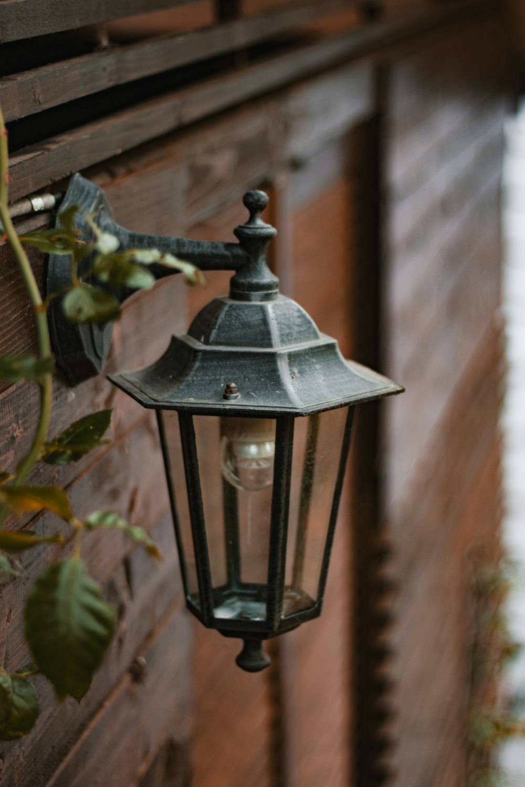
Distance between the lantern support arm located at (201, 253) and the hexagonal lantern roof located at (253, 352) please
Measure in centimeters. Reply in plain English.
The Euclidean distance from the lantern support arm located at (201, 253) to the hexagonal lantern roof located at (253, 352) measures 9.6 cm.
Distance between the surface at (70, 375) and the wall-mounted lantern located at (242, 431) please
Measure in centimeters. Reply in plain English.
The Euclidean distance from the surface at (70, 375) to the wall-mounted lantern located at (242, 431) measures 16.1 cm.
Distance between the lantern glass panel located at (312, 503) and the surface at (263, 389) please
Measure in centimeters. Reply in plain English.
The Euclidean distance from the lantern glass panel located at (312, 503) to the surface at (263, 389) measures 11.4 cm.
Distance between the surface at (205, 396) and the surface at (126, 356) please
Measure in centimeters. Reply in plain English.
The Euclidean distance from the surface at (205, 396) to the surface at (126, 356) measures 28.3 cm.
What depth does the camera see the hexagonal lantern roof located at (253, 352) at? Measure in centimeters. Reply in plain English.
The camera is separated from the hexagonal lantern roof located at (253, 352) by 82.9 cm.
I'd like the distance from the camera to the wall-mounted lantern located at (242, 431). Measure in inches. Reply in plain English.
The z-distance from the camera to the wall-mounted lantern located at (242, 431) is 33.6 in.
